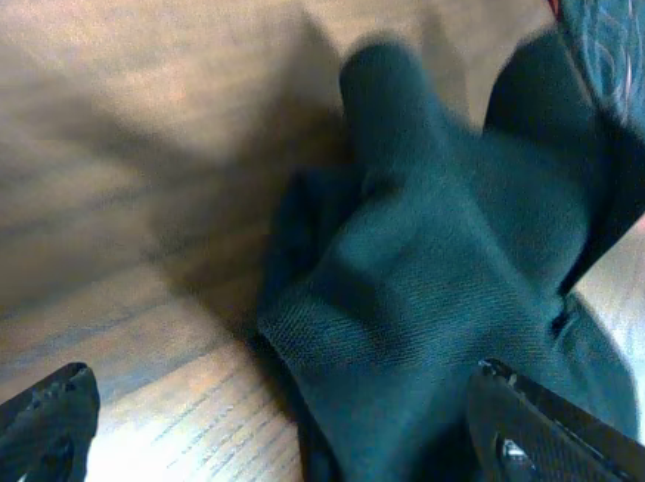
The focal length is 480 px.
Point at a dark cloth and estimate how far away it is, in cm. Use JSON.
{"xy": [433, 238], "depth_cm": 13.5}
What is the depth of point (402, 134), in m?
0.140
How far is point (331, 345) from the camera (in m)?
0.124
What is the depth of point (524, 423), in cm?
7.6
